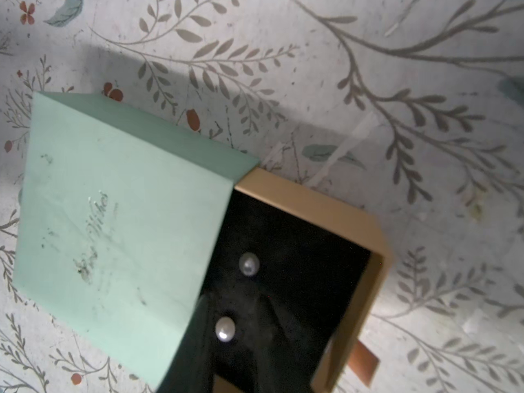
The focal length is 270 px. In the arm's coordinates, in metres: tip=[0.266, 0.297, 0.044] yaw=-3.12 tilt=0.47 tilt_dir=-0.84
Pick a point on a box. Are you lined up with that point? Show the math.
Box: pixel (130, 184)
Spot straight below the gripper: (261, 264)
Gap right in the picture ≈ -0.042 m
Gap up in the picture ≈ 0.040 m
Picture right, in the arm's axes = (cos(yaw), sin(yaw)) = (cos(-3.12), sin(-3.12)) = (-1.000, -0.022)
Picture up, in the arm's axes = (-sin(yaw), cos(yaw)) = (0.022, -1.000)
Move = gap right × picture right + gap up × picture up = -0.042 × (-1.000, -0.022) + 0.040 × (0.022, -1.000) = (0.043, -0.039) m
Target = tip + move = (0.266, 0.297) + (0.043, -0.039) = (0.309, 0.258) m
Distance to move = √(0.043² + (-0.039)²) = 0.058 m
Lined up (within 0.02 m)? 0.058 ≥ 0.02, so no
